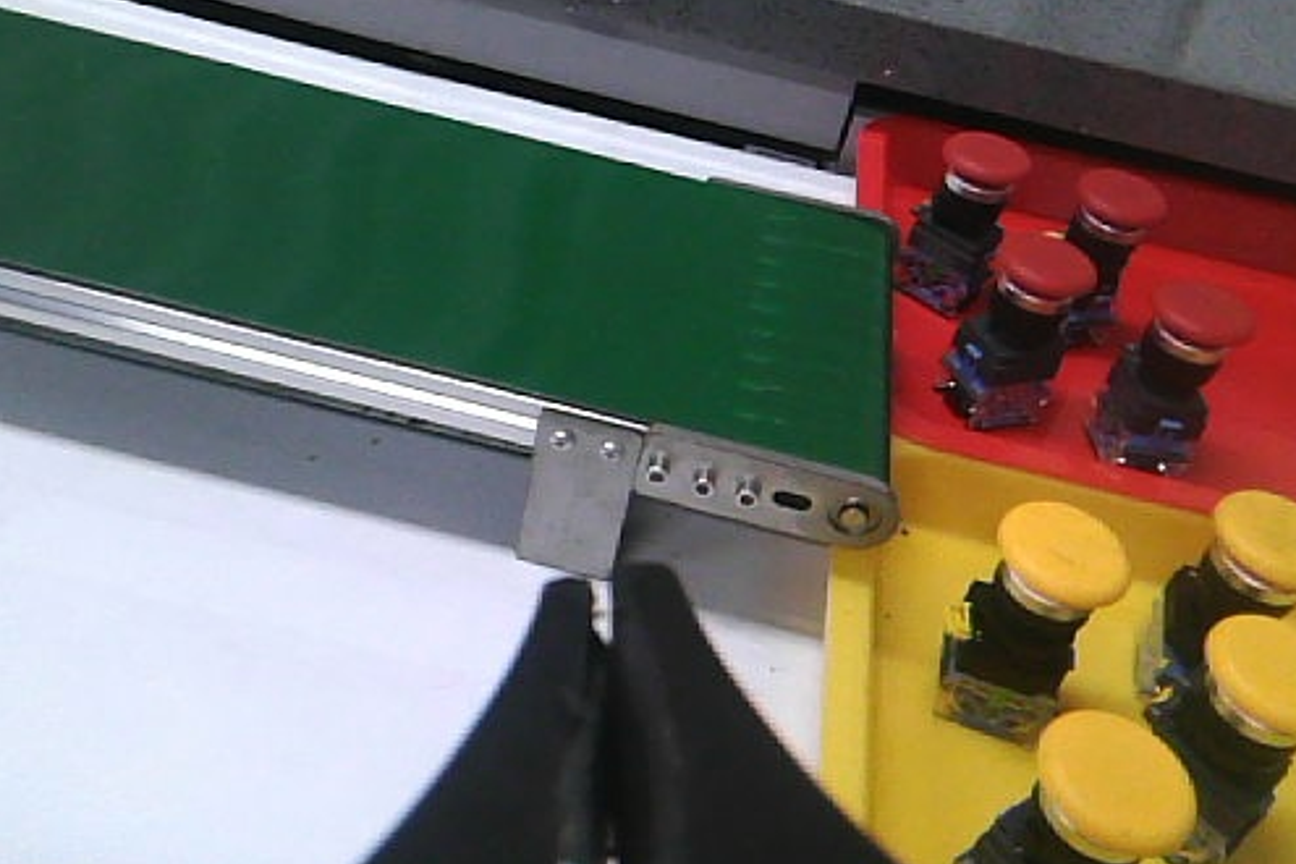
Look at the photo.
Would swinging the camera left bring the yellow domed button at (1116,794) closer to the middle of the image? no
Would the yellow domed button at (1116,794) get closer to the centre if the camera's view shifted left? no
